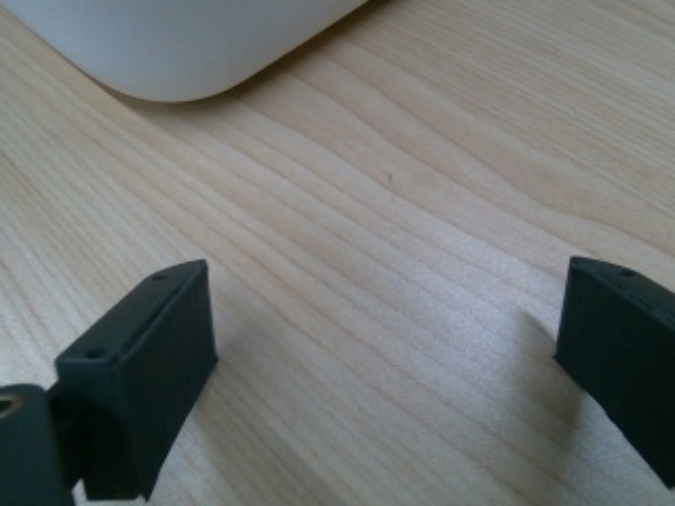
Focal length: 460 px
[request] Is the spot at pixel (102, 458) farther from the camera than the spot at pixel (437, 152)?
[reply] No.
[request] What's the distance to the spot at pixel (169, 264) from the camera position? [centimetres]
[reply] 11.7
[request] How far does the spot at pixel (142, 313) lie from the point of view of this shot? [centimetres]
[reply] 6.9
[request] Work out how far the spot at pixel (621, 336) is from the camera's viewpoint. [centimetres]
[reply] 7.2
